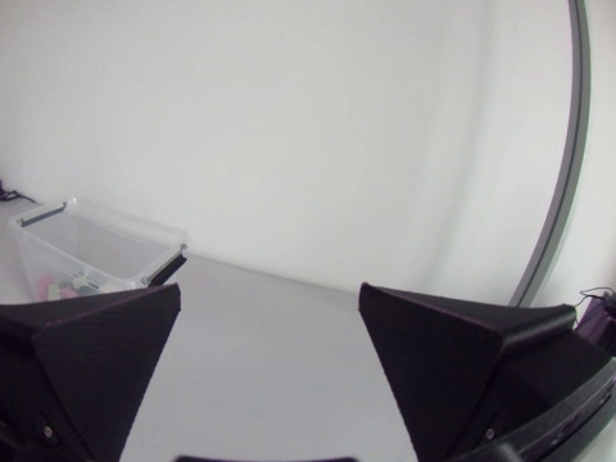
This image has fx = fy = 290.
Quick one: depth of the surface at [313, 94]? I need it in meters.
That's 0.619m.
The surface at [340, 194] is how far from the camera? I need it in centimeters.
That's 70.1cm.
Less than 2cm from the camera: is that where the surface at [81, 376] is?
nope
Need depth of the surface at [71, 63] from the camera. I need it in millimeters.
539mm.
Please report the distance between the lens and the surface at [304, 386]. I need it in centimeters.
It's about 43.5cm away.
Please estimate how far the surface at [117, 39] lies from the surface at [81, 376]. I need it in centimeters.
Looks like 86.6cm.
